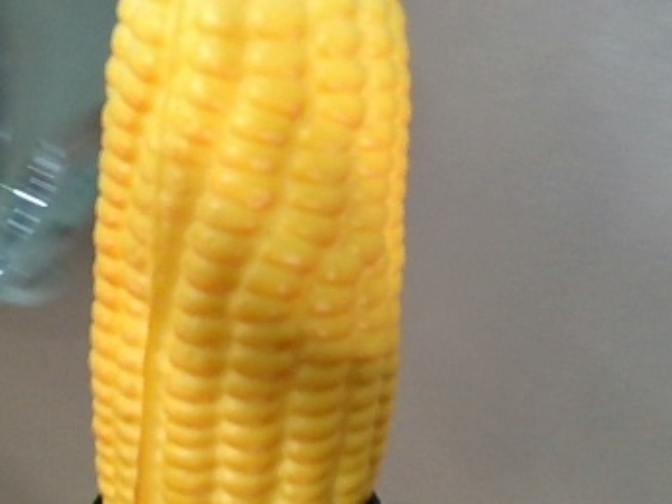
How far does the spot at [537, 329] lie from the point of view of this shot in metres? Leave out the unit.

0.356

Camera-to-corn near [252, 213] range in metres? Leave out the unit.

0.088

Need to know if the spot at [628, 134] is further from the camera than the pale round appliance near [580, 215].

not in this picture

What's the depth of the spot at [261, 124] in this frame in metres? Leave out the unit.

0.085

